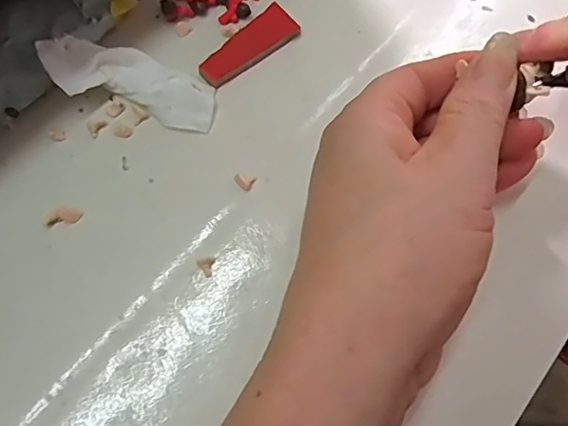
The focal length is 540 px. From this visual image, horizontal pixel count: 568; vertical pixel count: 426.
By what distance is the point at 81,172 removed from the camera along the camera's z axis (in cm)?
22.0

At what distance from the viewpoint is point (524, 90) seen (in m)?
0.199

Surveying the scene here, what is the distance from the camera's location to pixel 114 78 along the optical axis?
22.7cm

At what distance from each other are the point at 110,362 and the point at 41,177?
0.264ft

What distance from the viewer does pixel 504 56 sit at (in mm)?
183

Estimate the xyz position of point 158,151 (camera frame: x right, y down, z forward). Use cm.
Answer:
(-5.3, -2.6, 22.6)

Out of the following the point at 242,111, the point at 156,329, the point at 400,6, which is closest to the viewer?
the point at 156,329

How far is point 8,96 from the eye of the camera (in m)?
0.216

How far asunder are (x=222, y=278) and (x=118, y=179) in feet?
0.197

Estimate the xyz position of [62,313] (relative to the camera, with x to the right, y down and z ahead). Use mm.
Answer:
(-85, 39, 207)

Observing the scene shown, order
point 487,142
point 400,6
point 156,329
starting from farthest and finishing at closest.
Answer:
point 400,6 > point 156,329 > point 487,142

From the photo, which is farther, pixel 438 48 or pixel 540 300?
pixel 438 48

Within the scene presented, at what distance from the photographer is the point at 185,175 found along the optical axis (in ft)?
0.736

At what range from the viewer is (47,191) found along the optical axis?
21.6 centimetres

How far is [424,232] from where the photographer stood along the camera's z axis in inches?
5.62

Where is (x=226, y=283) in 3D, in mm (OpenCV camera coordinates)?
(-22, 28, 209)

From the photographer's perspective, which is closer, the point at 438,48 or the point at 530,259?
the point at 530,259

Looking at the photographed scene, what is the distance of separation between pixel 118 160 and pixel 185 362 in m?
0.087

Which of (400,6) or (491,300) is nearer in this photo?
(491,300)

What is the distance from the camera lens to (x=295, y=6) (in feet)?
0.845

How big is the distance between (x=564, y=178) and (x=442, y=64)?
8.1 centimetres

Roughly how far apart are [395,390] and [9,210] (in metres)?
0.162

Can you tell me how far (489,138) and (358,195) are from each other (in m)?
0.049
